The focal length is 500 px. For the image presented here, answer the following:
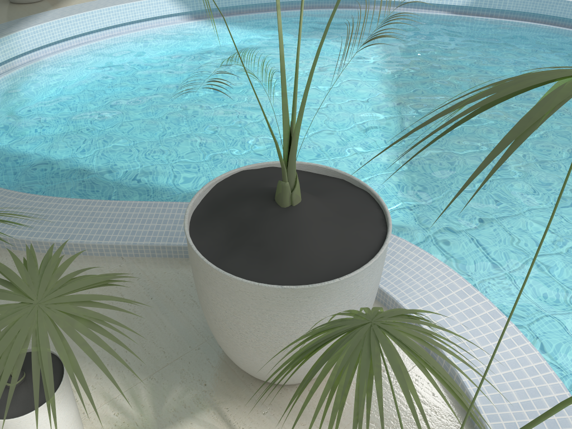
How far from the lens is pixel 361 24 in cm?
629

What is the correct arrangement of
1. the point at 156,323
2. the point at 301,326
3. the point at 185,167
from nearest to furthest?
1. the point at 301,326
2. the point at 156,323
3. the point at 185,167

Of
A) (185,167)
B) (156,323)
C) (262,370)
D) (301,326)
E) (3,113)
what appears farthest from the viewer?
(3,113)

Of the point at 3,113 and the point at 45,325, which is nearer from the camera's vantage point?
the point at 45,325

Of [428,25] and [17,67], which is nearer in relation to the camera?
[17,67]

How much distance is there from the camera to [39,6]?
581 centimetres

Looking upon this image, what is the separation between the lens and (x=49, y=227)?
2420 millimetres

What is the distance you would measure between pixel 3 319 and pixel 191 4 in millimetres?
5906

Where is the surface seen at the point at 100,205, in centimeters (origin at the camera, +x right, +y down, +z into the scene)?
(-96, -5, 257)

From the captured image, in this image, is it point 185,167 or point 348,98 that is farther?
point 348,98

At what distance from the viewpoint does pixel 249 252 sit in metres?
1.45

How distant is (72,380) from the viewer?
3.37 ft

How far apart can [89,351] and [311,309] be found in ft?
1.96

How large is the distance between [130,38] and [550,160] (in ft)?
15.1

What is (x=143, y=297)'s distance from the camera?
7.11ft

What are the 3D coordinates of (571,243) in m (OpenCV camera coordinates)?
(1.67, 0.17, 2.90)

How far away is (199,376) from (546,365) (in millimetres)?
1280

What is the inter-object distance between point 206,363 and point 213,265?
0.67 metres

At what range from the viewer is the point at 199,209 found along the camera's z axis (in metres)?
1.65

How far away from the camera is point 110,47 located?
18.0ft

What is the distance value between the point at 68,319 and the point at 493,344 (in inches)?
60.2

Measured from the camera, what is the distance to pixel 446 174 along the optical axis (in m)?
3.48

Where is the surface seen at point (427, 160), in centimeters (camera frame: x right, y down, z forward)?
(104, -40, 364)
